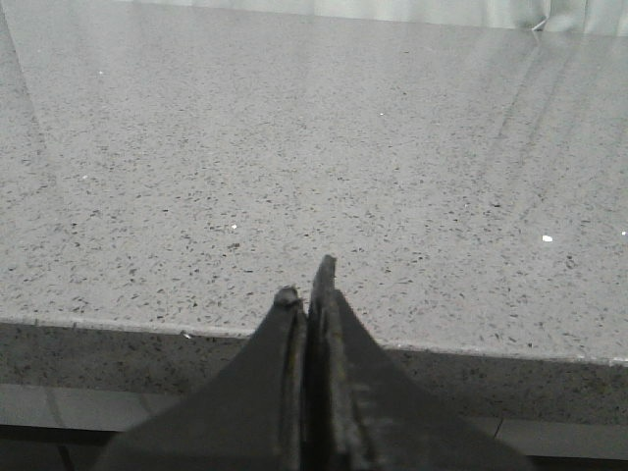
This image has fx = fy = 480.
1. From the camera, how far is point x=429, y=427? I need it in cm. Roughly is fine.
6 centimeters.
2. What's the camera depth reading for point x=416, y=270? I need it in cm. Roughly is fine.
22 centimeters.
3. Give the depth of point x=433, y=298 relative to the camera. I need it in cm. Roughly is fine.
21 centimeters.
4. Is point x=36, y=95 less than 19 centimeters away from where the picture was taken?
No.
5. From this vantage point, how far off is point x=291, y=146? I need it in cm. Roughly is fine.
33 centimeters.
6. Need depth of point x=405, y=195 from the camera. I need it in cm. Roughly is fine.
28 centimeters.
